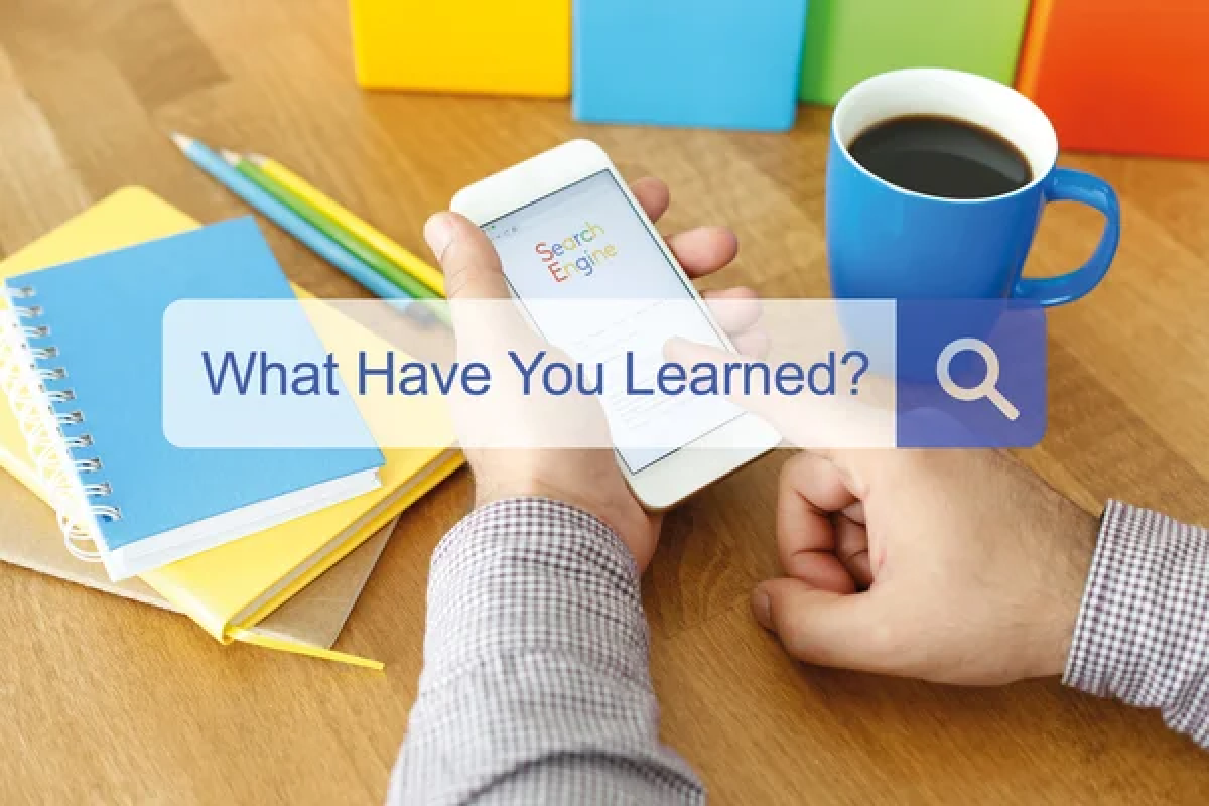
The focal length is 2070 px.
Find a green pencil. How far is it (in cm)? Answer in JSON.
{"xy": [331, 228], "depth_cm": 84.3}
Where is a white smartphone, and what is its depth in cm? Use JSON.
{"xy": [613, 260], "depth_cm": 78.6}
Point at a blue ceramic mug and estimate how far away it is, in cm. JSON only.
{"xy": [944, 226], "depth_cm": 73.8}
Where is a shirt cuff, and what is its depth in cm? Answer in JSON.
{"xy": [534, 591], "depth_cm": 66.8}
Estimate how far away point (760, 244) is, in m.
0.859
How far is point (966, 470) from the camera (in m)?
0.690
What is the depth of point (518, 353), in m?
0.731
